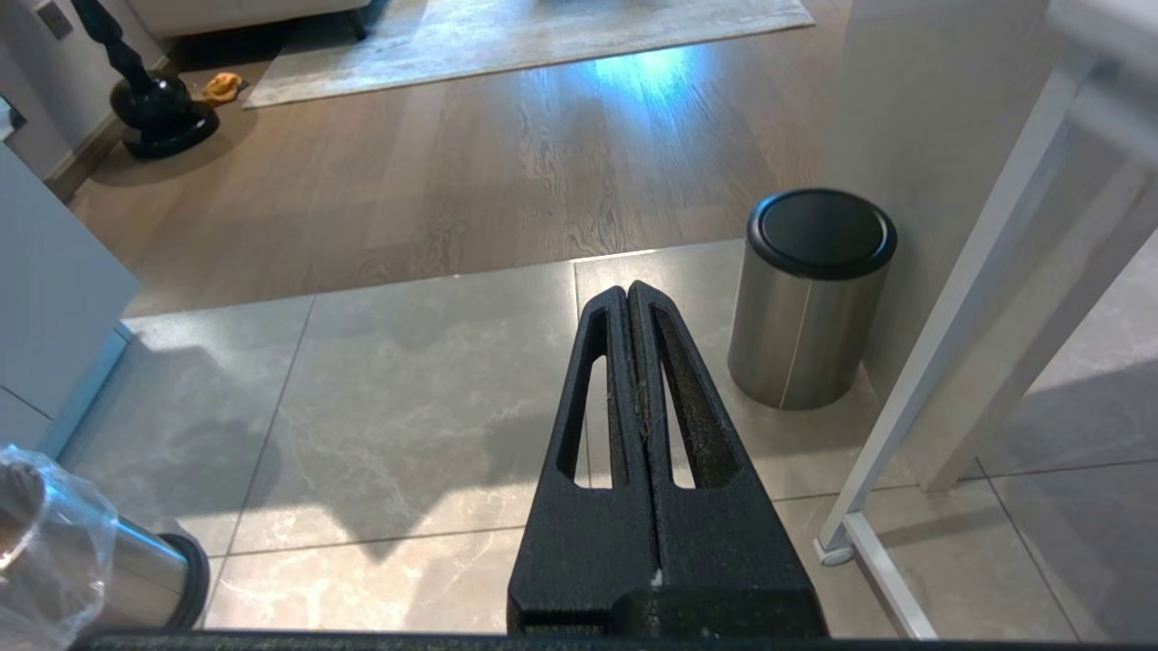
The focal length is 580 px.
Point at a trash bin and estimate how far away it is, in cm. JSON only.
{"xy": [821, 236], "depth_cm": 82.9}
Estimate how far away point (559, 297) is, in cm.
120.1
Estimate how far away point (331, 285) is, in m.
1.30
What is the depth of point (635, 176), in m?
1.44
